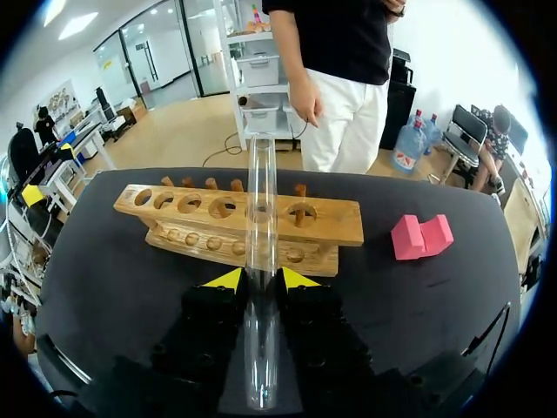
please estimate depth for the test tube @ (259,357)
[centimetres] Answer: 8.2 centimetres
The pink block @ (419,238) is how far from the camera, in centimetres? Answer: 15.1 centimetres
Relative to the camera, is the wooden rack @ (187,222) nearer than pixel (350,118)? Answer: yes
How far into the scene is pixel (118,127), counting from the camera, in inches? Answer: 93.2 inches
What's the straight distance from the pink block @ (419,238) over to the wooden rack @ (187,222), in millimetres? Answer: 235 millimetres
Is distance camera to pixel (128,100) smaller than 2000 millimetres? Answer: no
